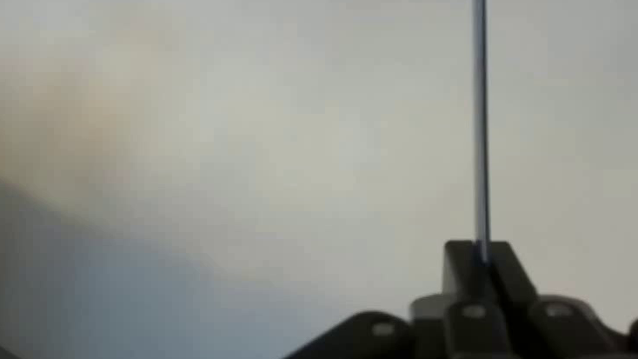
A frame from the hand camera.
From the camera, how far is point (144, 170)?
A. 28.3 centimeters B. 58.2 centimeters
B. 58.2 centimeters
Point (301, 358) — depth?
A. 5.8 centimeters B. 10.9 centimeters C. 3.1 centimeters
B. 10.9 centimeters
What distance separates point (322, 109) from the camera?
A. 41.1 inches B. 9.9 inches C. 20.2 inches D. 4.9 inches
C. 20.2 inches
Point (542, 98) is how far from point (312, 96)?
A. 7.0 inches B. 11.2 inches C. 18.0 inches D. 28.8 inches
A. 7.0 inches
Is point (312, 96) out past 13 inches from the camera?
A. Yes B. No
A. Yes
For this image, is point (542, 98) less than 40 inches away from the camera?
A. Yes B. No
A. Yes
